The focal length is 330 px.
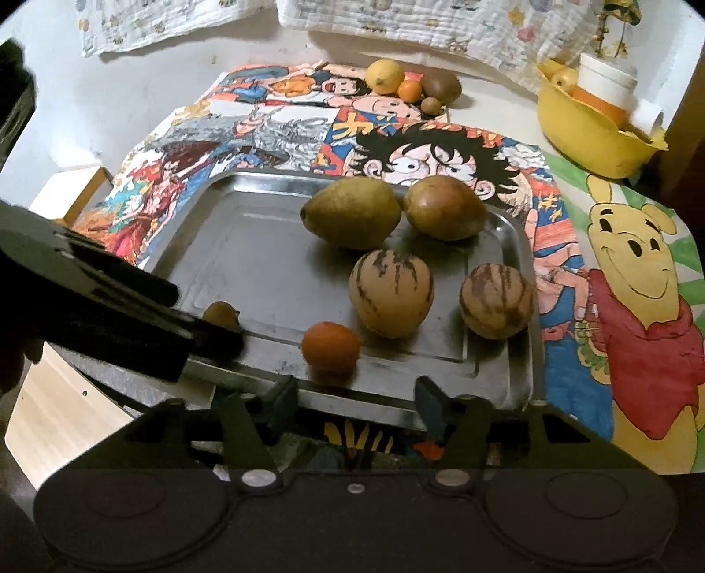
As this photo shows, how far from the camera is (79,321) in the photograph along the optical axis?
7.4 cm

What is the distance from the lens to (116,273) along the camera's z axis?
0.167 meters

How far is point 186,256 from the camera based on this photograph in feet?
0.835

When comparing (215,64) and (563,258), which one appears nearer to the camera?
(563,258)

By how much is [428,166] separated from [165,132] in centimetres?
34.4

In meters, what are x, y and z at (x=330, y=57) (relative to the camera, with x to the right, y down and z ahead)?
(-0.044, -0.412, 0.438)

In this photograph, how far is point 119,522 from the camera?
1.37 inches

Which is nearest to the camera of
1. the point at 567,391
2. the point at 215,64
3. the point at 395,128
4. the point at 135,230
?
the point at 567,391

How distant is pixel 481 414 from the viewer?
8.5 centimetres

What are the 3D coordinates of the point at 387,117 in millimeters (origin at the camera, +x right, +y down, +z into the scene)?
(39, -237, 371)

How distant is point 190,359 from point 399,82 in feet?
1.396

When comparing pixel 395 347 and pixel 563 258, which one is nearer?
pixel 395 347

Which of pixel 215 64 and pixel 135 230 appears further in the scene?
pixel 215 64

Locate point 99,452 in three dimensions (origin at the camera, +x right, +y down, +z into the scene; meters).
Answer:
(-0.058, 0.033, 0.052)

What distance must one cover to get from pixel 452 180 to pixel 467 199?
0.79 inches

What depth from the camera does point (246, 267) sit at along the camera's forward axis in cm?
25.0

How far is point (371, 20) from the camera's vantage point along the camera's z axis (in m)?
0.345

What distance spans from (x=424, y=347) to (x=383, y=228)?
0.293ft

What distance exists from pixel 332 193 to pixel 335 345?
0.355ft

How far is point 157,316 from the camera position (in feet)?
0.344

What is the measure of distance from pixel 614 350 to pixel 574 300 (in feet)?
0.218

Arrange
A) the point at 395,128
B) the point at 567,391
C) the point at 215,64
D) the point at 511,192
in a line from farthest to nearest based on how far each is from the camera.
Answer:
the point at 215,64
the point at 395,128
the point at 511,192
the point at 567,391

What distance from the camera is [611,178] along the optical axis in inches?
12.95
